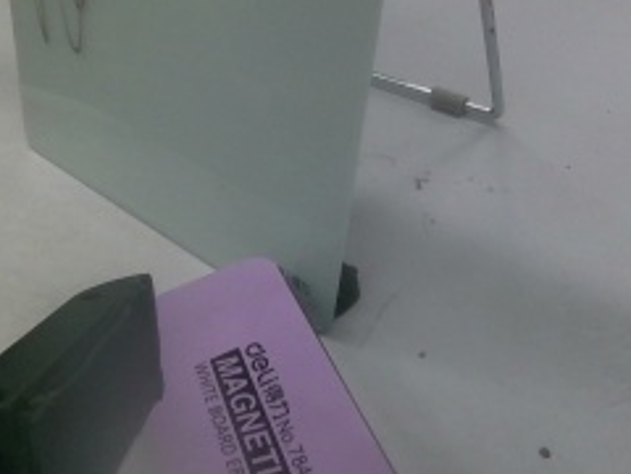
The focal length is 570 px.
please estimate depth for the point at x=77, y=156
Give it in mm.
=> Maybe 275 mm.
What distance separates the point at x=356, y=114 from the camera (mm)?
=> It's roughly 158 mm from the lens.
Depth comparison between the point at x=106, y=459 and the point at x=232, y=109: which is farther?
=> It's the point at x=232, y=109.
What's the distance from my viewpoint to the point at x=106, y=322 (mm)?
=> 81 mm from the camera.
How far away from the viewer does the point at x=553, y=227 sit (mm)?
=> 215 mm.
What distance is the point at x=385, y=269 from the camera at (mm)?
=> I'd estimate 212 mm.
